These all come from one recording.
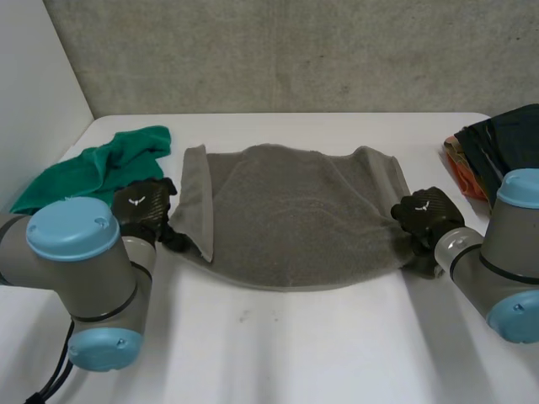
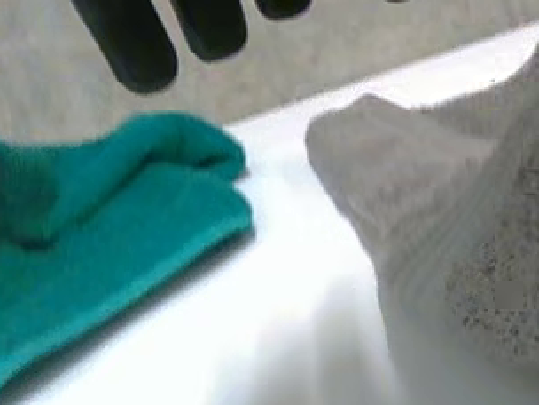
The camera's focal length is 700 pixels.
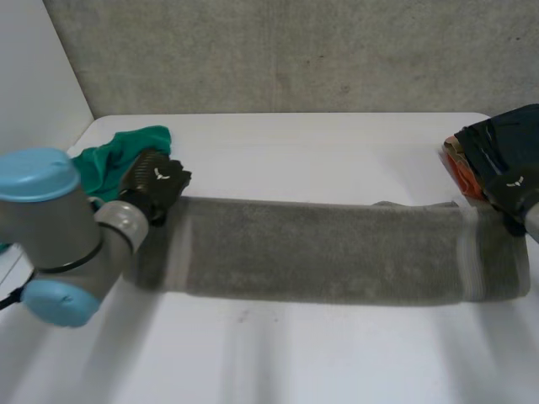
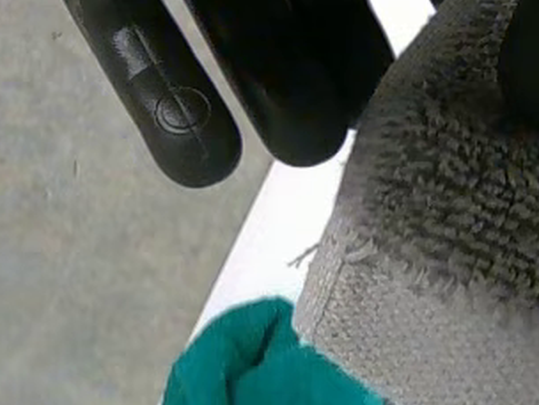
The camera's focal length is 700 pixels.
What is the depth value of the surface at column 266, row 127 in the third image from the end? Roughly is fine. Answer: around 0.61 m
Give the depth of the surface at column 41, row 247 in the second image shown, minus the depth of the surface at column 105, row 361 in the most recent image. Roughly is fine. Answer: -0.25 m
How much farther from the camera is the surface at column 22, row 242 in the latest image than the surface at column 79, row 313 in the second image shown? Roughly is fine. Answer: 0.31 m
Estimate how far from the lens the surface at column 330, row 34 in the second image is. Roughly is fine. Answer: around 0.66 m
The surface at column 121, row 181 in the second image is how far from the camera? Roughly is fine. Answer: around 0.42 m
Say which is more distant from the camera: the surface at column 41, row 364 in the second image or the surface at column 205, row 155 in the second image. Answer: the surface at column 205, row 155 in the second image
